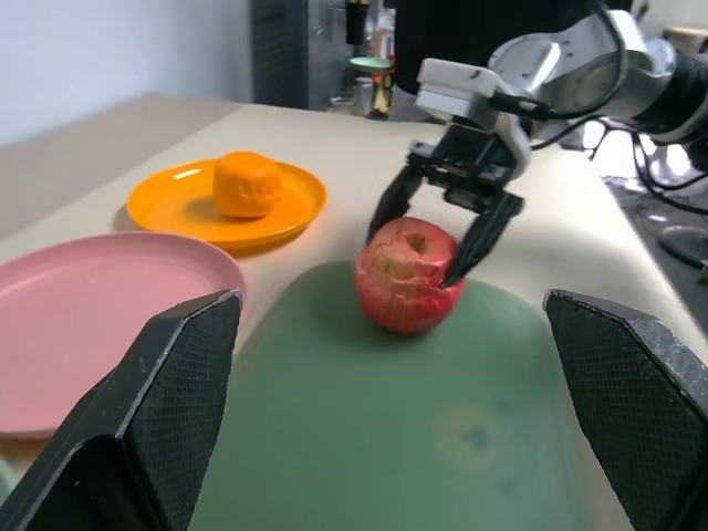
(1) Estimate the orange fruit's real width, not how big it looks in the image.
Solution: 62 mm
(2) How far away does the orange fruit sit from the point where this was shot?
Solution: 404 mm
